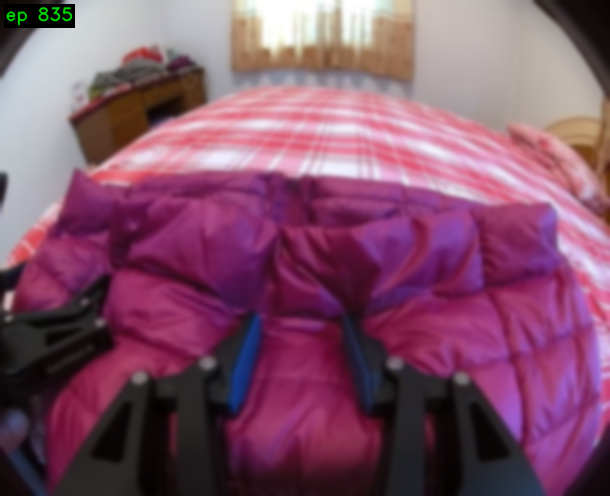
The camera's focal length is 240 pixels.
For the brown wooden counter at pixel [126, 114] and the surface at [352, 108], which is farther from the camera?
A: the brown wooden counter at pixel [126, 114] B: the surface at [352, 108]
A
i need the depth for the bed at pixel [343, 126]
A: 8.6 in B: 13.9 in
B
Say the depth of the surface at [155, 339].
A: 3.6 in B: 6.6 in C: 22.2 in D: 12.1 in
A
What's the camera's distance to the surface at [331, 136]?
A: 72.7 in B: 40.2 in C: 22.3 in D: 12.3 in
D
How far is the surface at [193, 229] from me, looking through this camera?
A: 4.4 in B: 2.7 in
A
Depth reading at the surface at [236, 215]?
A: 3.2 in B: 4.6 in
B
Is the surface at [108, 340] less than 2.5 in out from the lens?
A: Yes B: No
B
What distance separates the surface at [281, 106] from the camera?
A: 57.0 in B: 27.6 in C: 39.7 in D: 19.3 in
D
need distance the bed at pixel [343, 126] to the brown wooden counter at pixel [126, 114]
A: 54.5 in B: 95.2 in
A
